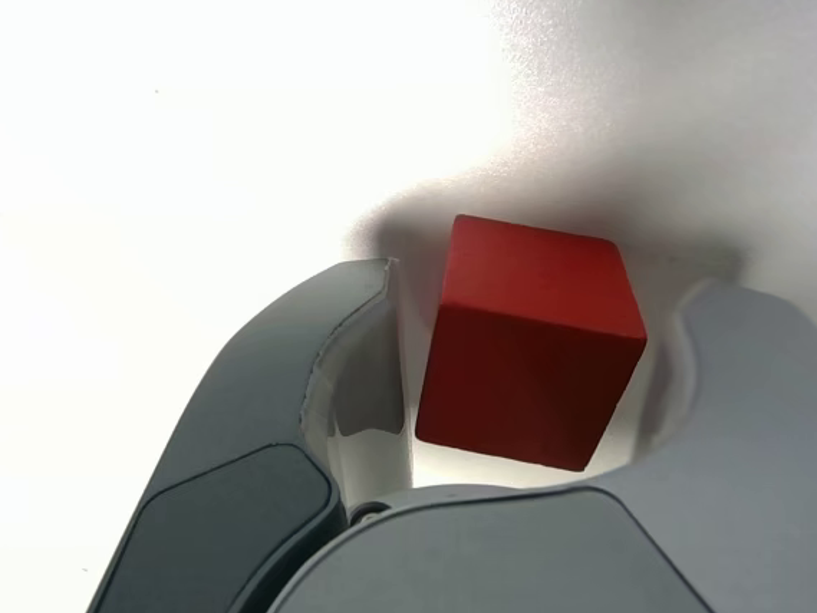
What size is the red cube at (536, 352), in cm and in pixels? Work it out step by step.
Real size: about 5.3 cm
Endpoints: (516, 458), (559, 232)
Apparent size = sqrt((559 - 516)^2 + (458 - 232)^2) = 230 px
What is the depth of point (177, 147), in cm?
13.9
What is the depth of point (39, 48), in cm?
13.1
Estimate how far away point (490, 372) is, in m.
0.110
